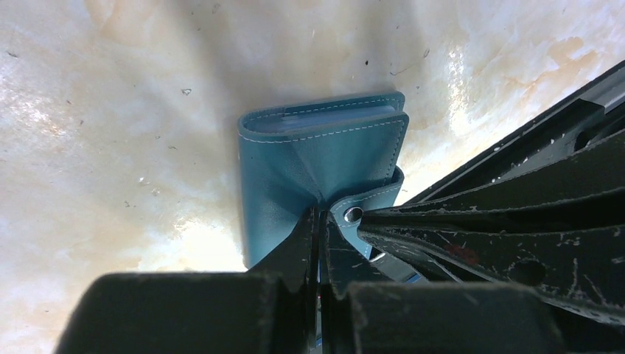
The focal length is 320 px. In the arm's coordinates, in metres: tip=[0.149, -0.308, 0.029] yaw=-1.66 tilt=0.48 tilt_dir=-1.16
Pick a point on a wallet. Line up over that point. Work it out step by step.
Wallet: pixel (320, 147)
Where the gripper would land: (302, 194)
Gap right in the image ≈ 0.001 m
Gap up in the image ≈ 0.038 m
Image right, in the arm's axes = (cos(yaw), sin(yaw)) = (cos(-1.66), sin(-1.66)) = (-0.089, -0.996)
Image up, in the arm's axes = (-sin(yaw), cos(yaw)) = (0.996, -0.089)
Move = gap right × image right + gap up × image up = 0.001 × (-0.089, -0.996) + 0.038 × (0.996, -0.089) = (0.038, -0.004) m
New position = tip + move = (0.149, -0.308) + (0.038, -0.004) = (0.187, -0.312) m
Distance to move = √(0.038² + (-0.004)²) = 0.038 m
Lined up to begin with (within 0.02 m)? 0.038 ≥ 0.02, so no
